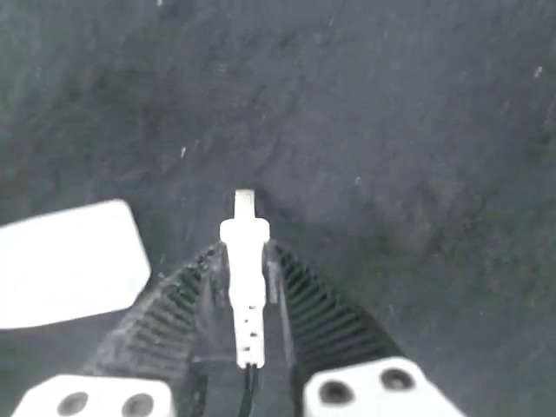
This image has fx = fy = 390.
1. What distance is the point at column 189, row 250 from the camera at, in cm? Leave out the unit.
13.5
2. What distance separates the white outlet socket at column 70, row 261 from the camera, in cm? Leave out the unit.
13.3
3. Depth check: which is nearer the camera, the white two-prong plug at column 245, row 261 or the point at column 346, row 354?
point at column 346, row 354
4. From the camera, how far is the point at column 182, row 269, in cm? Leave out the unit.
11.0
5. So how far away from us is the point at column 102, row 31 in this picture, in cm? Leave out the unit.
11.6
